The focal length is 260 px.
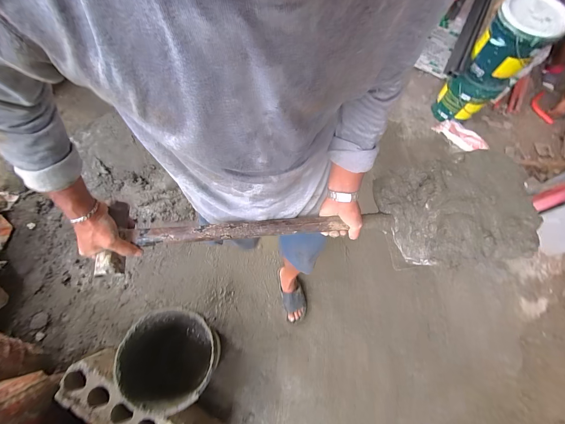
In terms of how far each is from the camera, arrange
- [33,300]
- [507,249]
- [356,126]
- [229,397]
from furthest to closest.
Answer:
[33,300] → [229,397] → [507,249] → [356,126]

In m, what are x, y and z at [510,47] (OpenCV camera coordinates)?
(1.135, -0.820, 1.277)

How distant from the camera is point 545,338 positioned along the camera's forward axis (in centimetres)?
128.3

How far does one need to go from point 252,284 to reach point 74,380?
28.87 inches

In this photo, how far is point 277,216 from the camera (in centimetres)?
56.2

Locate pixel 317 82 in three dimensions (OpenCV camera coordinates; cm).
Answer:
(3.3, -12.2, 24.2)

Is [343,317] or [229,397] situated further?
[343,317]

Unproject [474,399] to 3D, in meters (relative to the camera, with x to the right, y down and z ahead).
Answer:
(0.849, 0.830, 1.132)

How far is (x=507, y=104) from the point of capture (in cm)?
189.1

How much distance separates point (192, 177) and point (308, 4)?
312 millimetres

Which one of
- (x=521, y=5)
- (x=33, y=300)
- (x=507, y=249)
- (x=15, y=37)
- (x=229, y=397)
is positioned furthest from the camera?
(x=521, y=5)

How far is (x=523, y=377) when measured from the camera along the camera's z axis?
1.199 metres

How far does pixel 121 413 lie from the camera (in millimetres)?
901

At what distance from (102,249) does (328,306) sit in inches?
40.65

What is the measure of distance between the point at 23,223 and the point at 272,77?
1782mm

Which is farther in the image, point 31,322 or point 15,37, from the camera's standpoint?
point 31,322

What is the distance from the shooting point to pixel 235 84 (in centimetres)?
21.3

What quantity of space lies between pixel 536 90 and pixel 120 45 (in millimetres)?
2912

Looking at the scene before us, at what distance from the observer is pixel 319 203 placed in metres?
0.584

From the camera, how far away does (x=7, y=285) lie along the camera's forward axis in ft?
3.868

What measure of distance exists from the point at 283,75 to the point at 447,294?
1.430 metres

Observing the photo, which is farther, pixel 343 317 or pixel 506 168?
pixel 343 317

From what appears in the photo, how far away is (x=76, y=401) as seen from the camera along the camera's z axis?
88.8 cm
